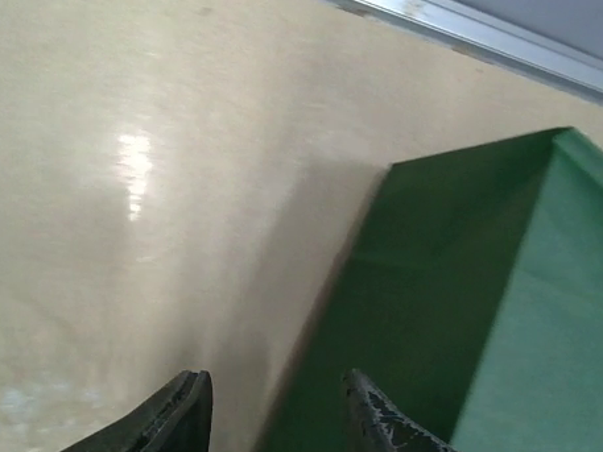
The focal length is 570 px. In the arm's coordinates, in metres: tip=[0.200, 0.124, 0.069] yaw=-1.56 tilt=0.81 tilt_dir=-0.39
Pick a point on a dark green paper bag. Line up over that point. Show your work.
Dark green paper bag: at (564, 331)
Going straight down, the gripper lands at: (217, 338)
Offset right in the image ≈ 0.062 m
Offset up in the image ≈ 0.015 m
Image right, in the arm's axes = (cos(yaw), sin(yaw)) = (cos(-1.56), sin(-1.56)) = (0.011, -1.000)
Image up, in the arm's axes = (-sin(yaw), cos(yaw)) = (1.000, 0.011)
Move = offset right · image right + offset up · image up = 0.062 · (0.011, -1.000) + 0.015 · (1.000, 0.011) = (0.016, -0.062) m
New position = tip + move = (0.200, 0.124) + (0.016, -0.062) = (0.216, 0.062) m
Length of the move = √(0.016² + (-0.062)²) = 0.064 m
Lined up before the move (within 0.02 m)? 0.064 ≥ 0.02, so no
